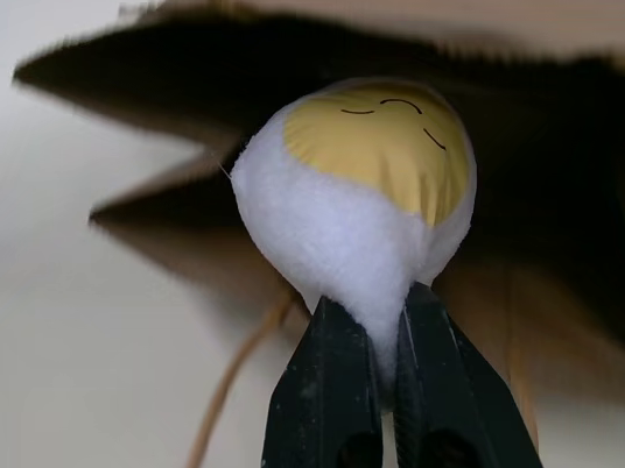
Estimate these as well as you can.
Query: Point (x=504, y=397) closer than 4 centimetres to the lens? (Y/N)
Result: N
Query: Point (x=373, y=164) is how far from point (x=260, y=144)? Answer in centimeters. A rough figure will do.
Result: 3 centimetres
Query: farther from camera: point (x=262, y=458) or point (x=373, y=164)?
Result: Point (x=373, y=164)
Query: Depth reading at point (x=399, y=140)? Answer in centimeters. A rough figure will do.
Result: 9 centimetres
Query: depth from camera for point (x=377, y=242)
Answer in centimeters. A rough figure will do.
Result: 8 centimetres
